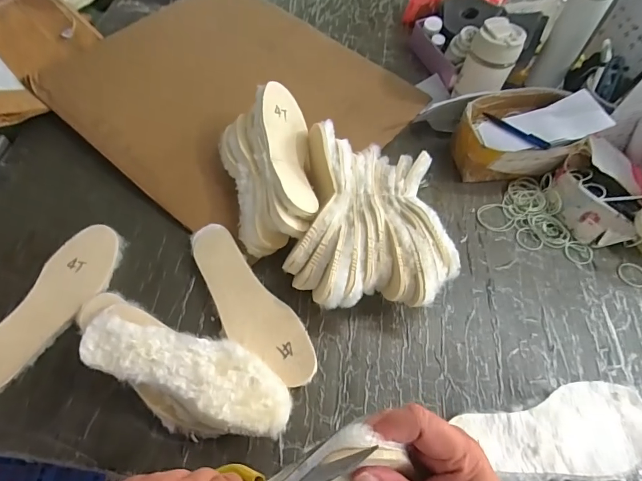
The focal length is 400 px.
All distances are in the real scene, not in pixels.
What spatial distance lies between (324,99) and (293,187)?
1.067 ft

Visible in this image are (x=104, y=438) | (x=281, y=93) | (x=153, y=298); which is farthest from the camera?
(x=281, y=93)

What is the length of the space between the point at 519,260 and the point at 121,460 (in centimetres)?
62.3

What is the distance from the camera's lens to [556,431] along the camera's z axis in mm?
508

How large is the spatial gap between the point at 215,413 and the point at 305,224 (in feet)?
0.893

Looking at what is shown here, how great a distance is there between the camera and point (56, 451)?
1.472 ft

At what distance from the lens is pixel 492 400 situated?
21.12 inches

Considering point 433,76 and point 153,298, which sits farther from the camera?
point 433,76

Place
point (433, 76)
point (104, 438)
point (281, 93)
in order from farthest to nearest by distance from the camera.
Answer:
point (433, 76)
point (281, 93)
point (104, 438)

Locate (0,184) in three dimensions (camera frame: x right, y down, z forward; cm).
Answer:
(-53.3, -9.3, 62.2)

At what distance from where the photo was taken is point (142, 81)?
0.756 meters

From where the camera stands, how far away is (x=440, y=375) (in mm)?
550

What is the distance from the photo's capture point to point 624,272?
65.5cm

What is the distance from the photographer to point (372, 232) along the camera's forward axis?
553mm

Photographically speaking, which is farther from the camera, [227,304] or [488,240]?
[488,240]

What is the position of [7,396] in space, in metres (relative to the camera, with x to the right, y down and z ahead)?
(-0.400, 0.199, 0.478)

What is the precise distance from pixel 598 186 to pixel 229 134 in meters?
0.600

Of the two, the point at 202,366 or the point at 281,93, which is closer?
the point at 202,366

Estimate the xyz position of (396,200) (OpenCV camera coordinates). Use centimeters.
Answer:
(11.0, -5.9, 60.2)

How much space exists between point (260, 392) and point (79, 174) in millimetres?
492

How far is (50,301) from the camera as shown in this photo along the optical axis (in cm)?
52.1

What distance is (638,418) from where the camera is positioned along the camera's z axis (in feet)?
1.723

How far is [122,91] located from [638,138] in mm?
926
